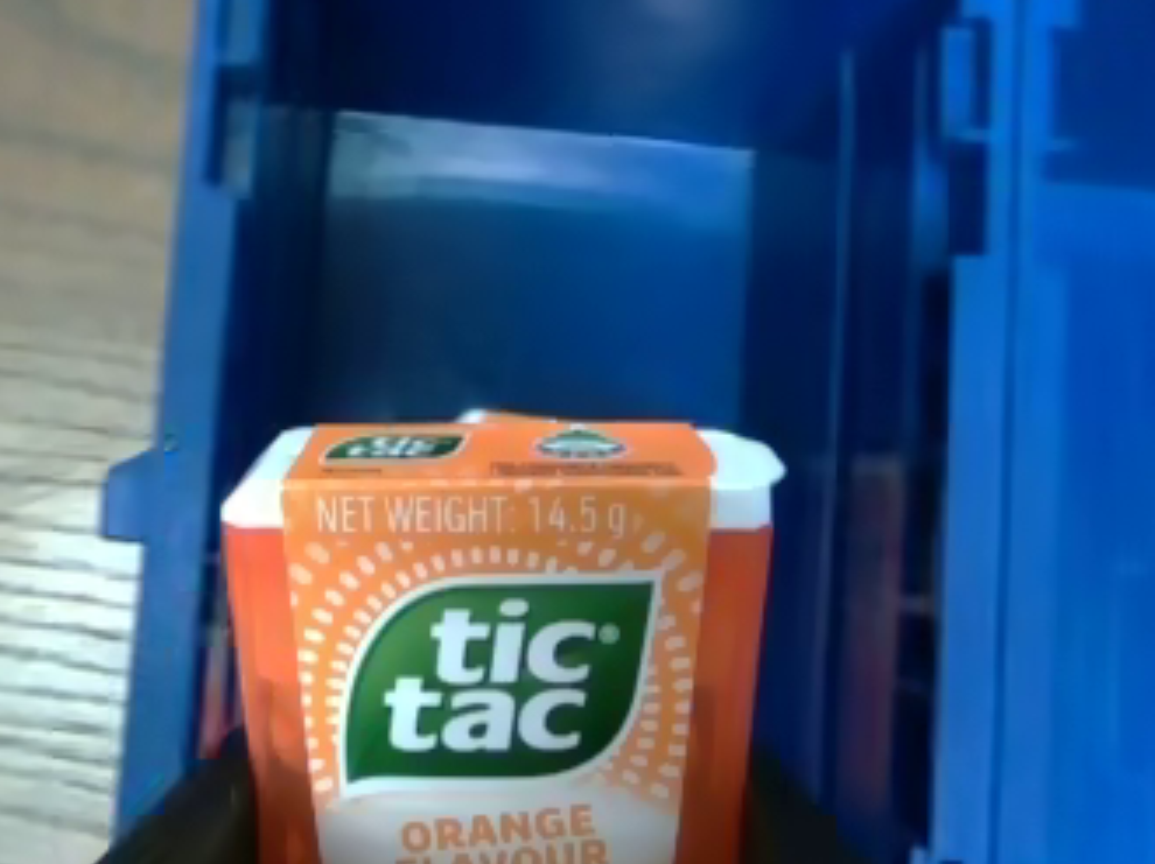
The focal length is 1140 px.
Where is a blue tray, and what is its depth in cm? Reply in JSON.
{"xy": [621, 169], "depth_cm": 21.2}
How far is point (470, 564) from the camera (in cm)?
7.3
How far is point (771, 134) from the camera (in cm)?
20.4
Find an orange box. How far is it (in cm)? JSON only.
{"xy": [495, 575], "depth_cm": 7.3}
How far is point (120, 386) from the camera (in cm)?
20.7
